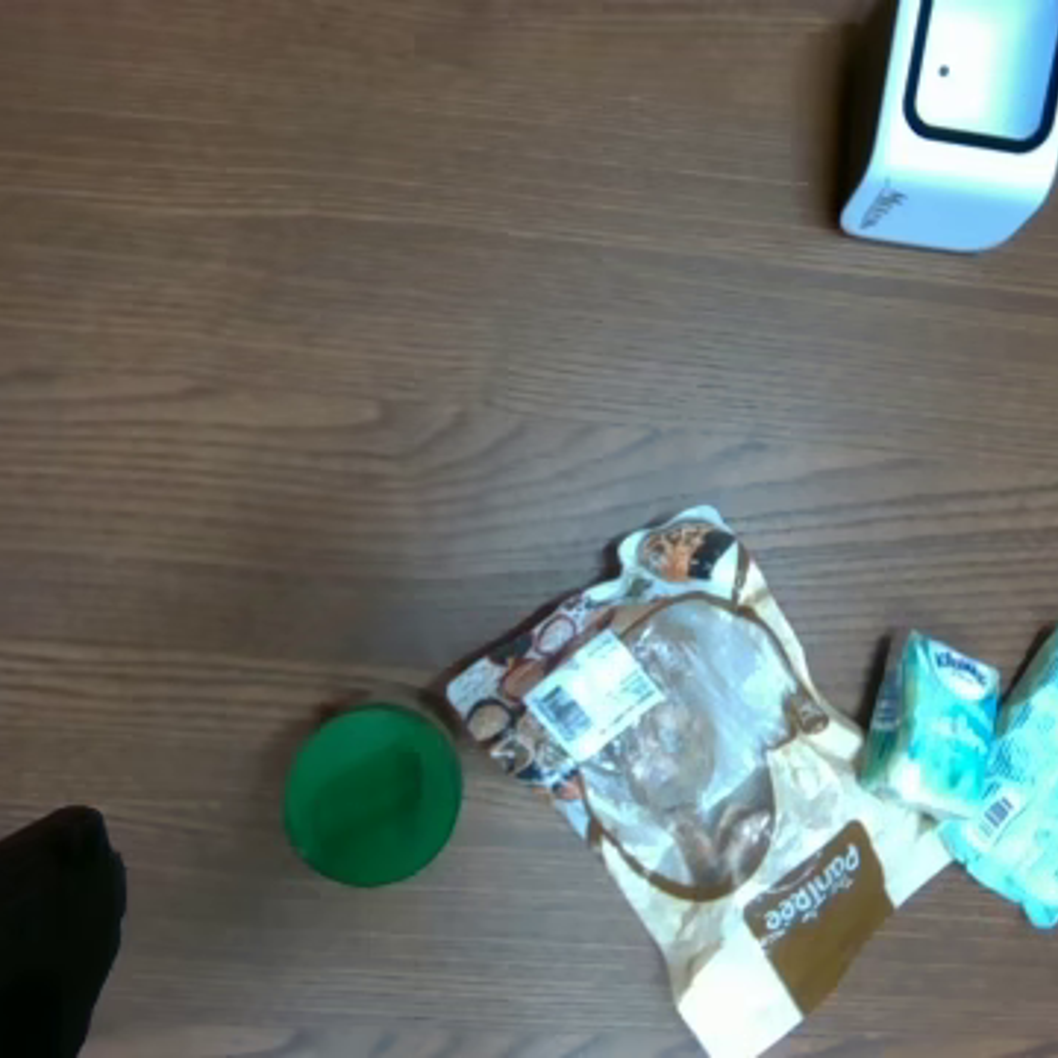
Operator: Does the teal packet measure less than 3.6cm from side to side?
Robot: no
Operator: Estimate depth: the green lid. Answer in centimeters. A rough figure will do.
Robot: 36cm
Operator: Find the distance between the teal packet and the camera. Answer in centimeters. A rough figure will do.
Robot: 44cm
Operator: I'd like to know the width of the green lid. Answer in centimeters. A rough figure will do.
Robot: 6cm
